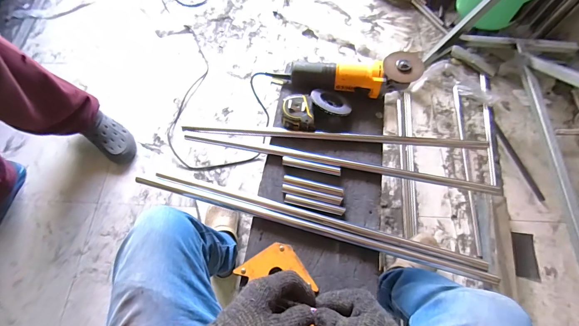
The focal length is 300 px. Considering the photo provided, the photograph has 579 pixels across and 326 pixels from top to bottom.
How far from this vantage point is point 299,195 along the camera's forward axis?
600mm

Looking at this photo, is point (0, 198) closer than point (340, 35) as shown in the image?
Yes

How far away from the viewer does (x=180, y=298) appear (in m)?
0.423

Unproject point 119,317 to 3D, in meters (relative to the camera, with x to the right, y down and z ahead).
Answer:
(-0.228, 0.207, 0.401)

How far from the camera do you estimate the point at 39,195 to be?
3.366 ft

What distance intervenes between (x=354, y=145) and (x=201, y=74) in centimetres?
80.9

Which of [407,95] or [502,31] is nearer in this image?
[407,95]

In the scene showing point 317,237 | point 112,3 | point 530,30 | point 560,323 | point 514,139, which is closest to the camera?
point 317,237

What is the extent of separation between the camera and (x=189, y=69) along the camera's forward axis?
1222 millimetres

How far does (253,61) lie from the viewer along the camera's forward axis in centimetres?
124.7

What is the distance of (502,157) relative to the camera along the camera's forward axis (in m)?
1.073

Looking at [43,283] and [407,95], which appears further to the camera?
[407,95]

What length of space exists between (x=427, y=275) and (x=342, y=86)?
18.66 inches

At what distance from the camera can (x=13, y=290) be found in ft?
2.960

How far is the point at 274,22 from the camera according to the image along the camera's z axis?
1338 millimetres

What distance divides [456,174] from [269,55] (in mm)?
863

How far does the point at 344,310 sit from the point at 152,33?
1.369 meters

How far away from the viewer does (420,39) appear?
1.284 m

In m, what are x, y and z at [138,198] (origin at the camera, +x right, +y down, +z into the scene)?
(-0.516, 0.122, 1.024)

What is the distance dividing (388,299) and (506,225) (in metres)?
0.496

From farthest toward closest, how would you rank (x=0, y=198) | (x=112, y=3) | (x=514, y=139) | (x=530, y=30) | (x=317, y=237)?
1. (x=112, y=3)
2. (x=530, y=30)
3. (x=514, y=139)
4. (x=0, y=198)
5. (x=317, y=237)

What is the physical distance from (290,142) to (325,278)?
0.291m

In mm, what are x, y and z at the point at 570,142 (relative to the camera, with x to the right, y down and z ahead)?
(1006, -72, 1069)
